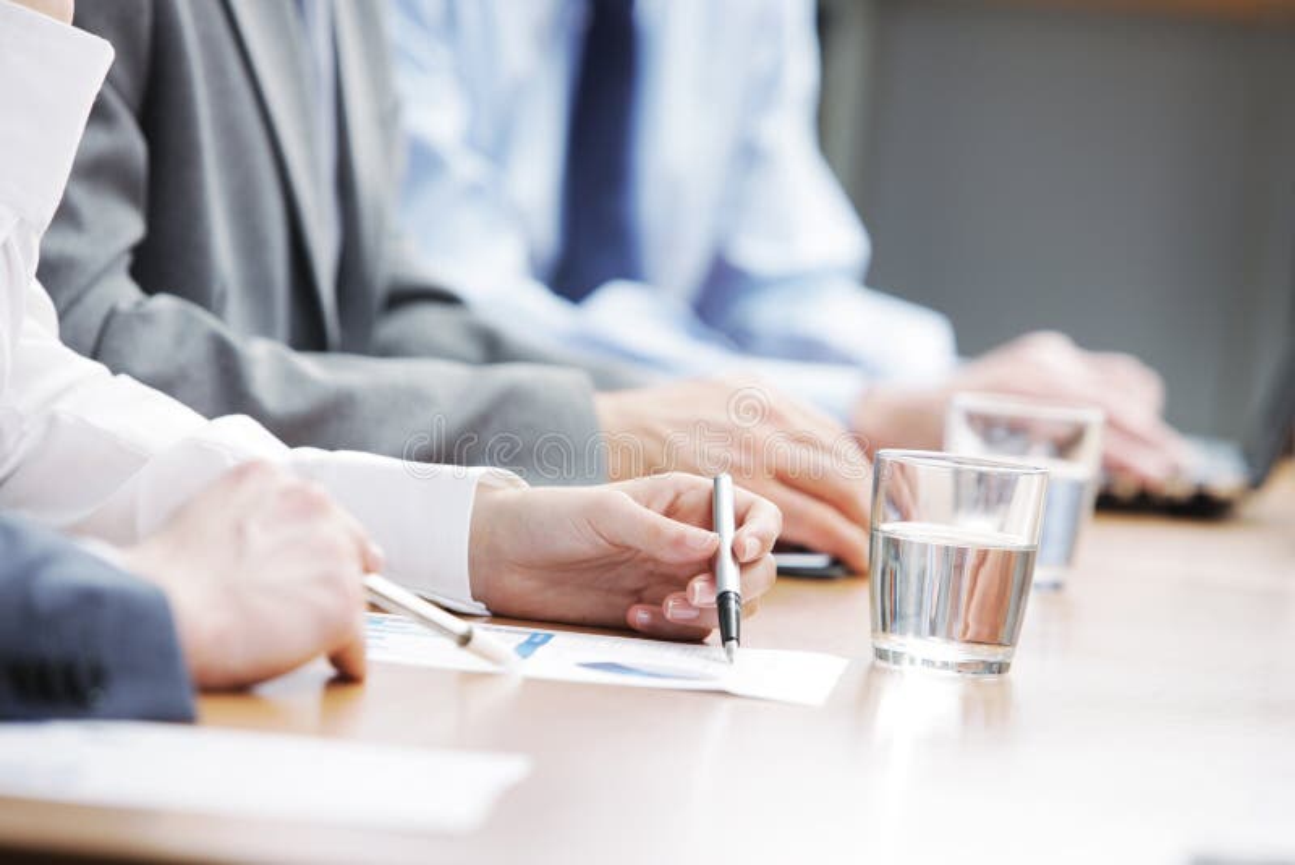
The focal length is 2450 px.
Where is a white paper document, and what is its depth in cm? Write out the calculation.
Position in the image: (620, 661)
Endpoints: (368, 639), (837, 677)
Span in the image = √((837 - 368)² + (677 - 639)²) = 471 px
Actual span ≈ 25.3 cm
Distance = focal length · actual span / span in the image = 2450 · 25.3 / 471 = 131.6 cm
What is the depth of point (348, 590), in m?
1.175
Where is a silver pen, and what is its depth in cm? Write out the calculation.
Position in the image: (727, 569)
Endpoints: (724, 473), (730, 663)
Span in the image = √((730 - 724)² + (663 - 473)²) = 190 px
Actual span ≈ 10.6 cm
Distance = focal length · actual span / span in the image = 2450 · 10.6 / 190 = 136.7 cm
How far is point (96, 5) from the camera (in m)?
1.792
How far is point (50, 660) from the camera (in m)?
1.058
